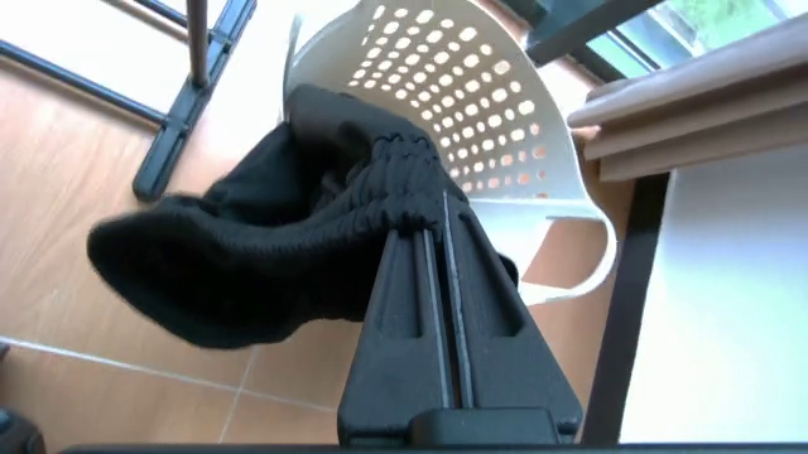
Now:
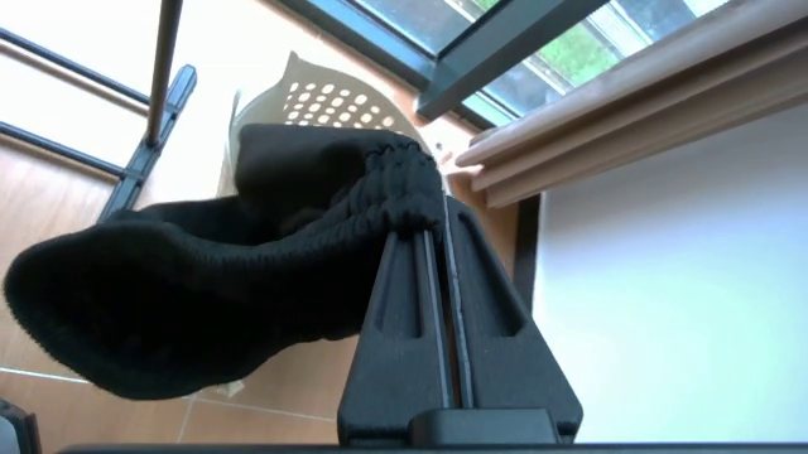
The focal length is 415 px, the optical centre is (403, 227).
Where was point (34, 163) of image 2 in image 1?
[62, 103]
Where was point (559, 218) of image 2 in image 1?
[687, 203]
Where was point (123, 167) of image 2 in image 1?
[164, 112]
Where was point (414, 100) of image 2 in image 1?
[523, 36]
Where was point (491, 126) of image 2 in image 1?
[619, 78]
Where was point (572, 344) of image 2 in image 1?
[698, 359]
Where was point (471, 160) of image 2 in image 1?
[586, 121]
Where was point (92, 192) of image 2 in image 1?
[130, 142]
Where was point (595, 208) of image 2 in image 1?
[748, 189]
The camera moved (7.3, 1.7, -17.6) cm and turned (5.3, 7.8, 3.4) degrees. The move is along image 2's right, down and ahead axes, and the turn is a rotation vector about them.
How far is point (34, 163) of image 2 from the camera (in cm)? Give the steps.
Match in image 1: (62, 103)
Lens distortion: small
Corrected for the turn = (62, 103) rotated by (-5.3, -7.8, -3.4) degrees = (-42, 154)
Disparity in x = -42 - 34 = -76 px
Pixels from centre = -42 - 403 = -445 px
Depth = (focal length * move right - pixels from centre * move ahead) / disparity = (415 * 7.3 - (-445) * (-17.6)) / (-76) = (3029.5 - 7832) / (-76) = -4802.5 / (-76) = 63.2 cm
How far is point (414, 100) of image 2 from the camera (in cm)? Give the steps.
Match in image 1: (523, 36)
Lens distortion: small
Corrected for the turn = (523, 36) rotated by (-5.3, -7.8, -3.4) degrees = (451, 80)
Disparity in x = 451 - 414 = 37 px
Pixels from centre = 451 - 403 = 48 px
Depth = (focal length * move right - pixels from centre * move ahead) / disparity = (415 * 7.3 - 48 * (-17.6)) / 37 = (3029.5 - (-844.8)) / 37 = 3874.3 / 37 = 104.7 cm
